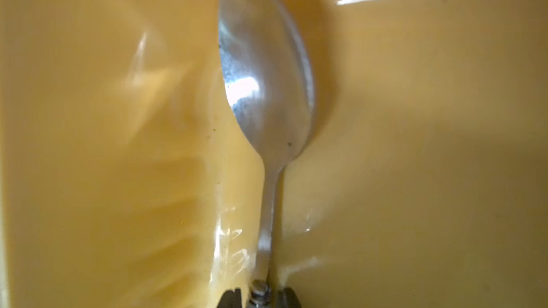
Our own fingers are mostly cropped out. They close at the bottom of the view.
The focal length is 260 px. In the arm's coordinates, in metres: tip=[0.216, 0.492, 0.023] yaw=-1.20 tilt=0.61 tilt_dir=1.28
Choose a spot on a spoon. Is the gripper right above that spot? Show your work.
Spoon: at (266, 69)
Spot straight below the gripper: (259, 302)
Offset right in the picture ~ 0.006 m
Offset up in the picture ~ 0.075 m
Picture right, in the arm's axes = (cos(yaw), sin(yaw)) = (cos(-1.20), sin(-1.20)) = (0.362, -0.932)
Picture up, in the arm's axes = (-sin(yaw), cos(yaw)) = (0.932, 0.362)
Move = offset right * picture right + offset up * picture up = 0.006 * (0.362, -0.932) + 0.075 * (0.932, 0.362) = (0.072, 0.022) m
Target = tip + move = (0.216, 0.492) + (0.072, 0.022) = (0.288, 0.514) m
Distance to move = sqrt(0.072**2 + 0.022**2) = 0.075 m
Lined up (within 0.02 m)? 0.075 >= 0.02, so no
